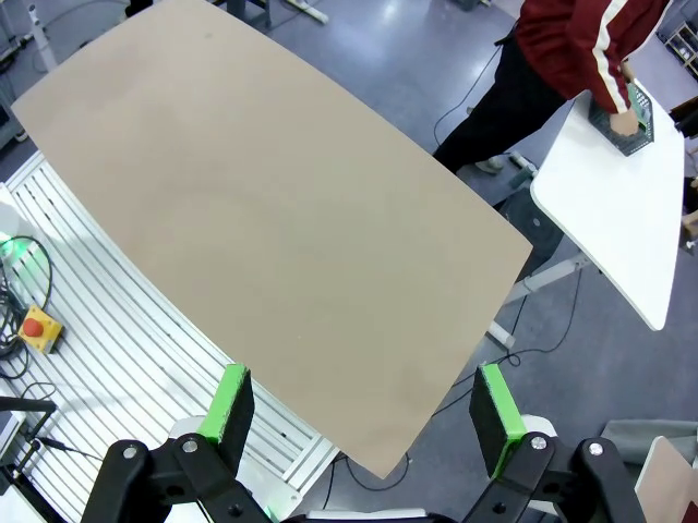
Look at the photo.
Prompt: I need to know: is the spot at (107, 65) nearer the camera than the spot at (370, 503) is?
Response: Yep.

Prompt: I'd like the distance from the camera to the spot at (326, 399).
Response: 64 centimeters.

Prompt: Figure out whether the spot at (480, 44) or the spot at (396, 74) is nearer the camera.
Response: The spot at (396, 74).

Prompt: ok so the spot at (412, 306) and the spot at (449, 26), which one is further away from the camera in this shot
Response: The spot at (449, 26).

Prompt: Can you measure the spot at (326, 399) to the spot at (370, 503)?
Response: 106 centimeters.

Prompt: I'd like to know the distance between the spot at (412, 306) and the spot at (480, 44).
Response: 260 centimeters.

